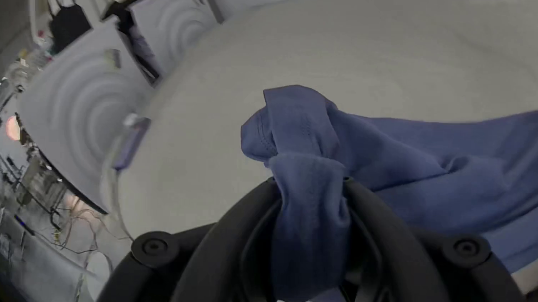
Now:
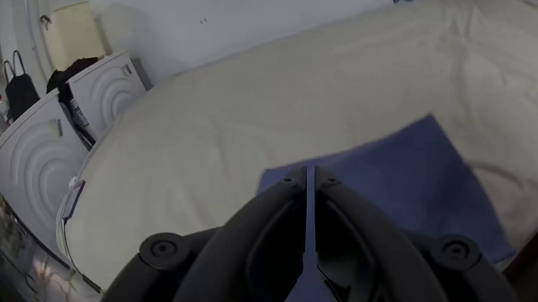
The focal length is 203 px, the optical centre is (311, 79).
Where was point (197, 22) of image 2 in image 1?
out of view
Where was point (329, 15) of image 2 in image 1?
out of view
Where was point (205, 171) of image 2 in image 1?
[382, 110]
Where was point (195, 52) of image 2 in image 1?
out of view
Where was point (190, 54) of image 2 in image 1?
out of view
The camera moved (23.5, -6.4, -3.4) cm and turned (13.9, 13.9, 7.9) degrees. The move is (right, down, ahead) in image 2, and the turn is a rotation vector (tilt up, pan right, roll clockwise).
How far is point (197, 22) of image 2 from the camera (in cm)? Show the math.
In image 1: out of view, so can't triangulate
Depth ≈ 113.3 cm
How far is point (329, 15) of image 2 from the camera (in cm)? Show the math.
In image 1: out of view, so can't triangulate
Depth ≈ 122.1 cm
